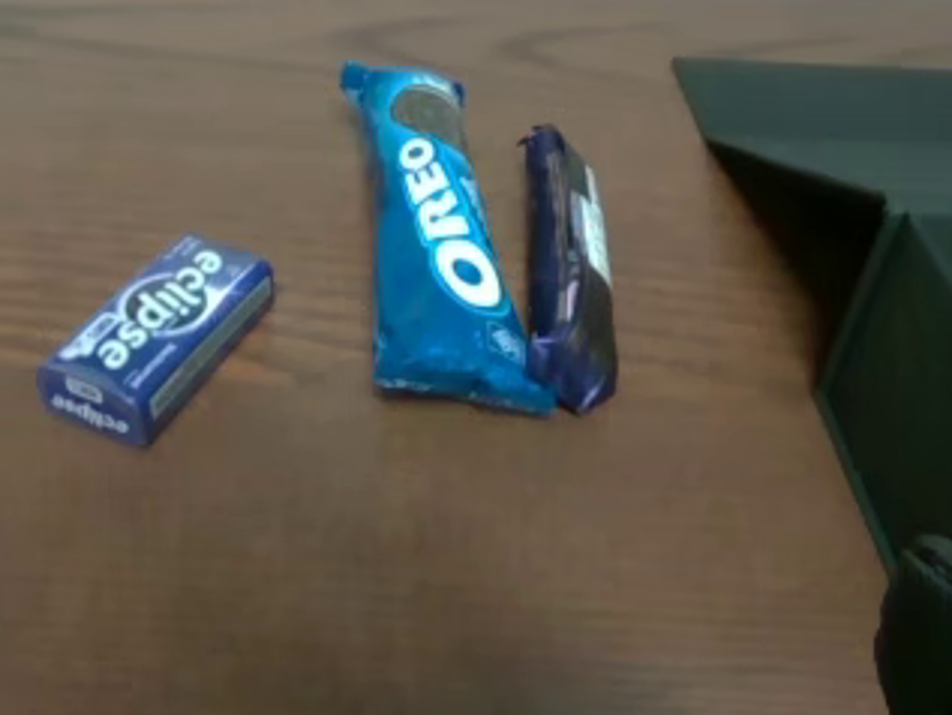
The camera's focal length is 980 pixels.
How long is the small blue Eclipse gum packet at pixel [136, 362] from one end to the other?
~0.078 metres
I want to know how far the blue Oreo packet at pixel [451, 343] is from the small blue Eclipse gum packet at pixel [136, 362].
~0.096 metres
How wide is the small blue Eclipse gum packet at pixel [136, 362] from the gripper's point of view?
~0.041 metres
